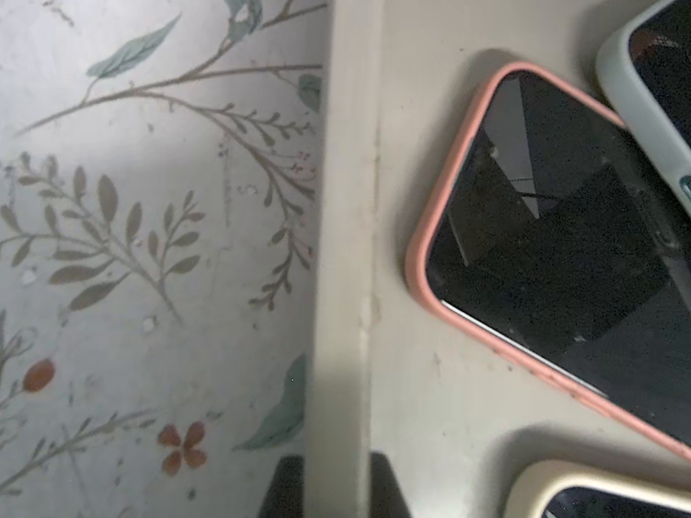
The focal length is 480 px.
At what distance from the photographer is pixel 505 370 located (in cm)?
13.4

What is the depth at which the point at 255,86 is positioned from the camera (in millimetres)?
133

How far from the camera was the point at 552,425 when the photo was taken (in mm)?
135

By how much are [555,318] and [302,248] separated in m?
0.069

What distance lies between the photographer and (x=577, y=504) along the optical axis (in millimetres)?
128

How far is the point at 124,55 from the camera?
12.6 centimetres

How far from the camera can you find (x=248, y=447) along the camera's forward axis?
12.9cm

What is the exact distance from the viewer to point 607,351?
0.134 m

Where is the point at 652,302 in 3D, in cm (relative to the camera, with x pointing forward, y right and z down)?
(13.7, 8.3, 1.0)

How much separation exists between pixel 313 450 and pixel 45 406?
8.6cm

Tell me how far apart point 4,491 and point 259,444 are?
6.0 centimetres

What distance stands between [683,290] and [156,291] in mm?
143

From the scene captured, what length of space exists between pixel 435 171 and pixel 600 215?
0.046 m

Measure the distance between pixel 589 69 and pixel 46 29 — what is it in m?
0.156

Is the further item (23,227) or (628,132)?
(628,132)

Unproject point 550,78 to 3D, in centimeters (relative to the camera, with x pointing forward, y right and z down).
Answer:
(13.4, 5.7, -4.8)

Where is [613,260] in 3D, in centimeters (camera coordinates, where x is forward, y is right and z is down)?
(13.5, 7.2, 0.0)

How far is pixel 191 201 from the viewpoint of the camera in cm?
12.8

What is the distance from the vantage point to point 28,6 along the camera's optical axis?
121mm
